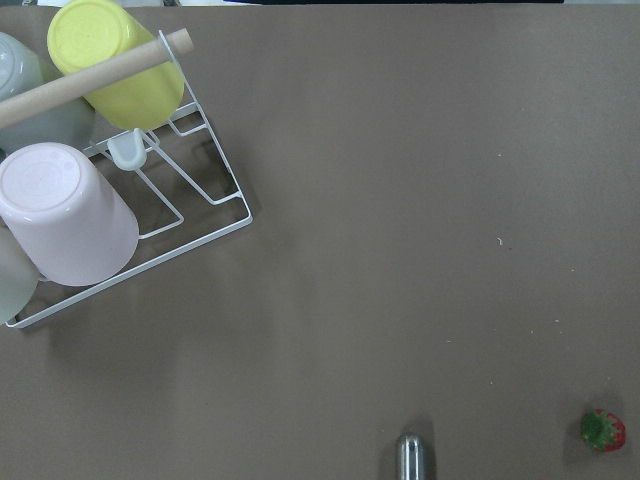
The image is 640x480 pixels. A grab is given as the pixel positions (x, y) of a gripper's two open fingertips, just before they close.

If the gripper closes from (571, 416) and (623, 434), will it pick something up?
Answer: Yes

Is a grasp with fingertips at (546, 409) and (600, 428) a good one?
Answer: No

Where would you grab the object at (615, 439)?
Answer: [[589, 460], [602, 399]]

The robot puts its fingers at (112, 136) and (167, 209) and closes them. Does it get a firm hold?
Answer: Yes

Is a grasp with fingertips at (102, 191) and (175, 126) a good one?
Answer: Yes

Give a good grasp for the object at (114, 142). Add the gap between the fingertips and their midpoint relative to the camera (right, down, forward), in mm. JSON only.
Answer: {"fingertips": [[123, 187], [166, 141]], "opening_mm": 42, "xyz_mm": [-116, -52, 309]}

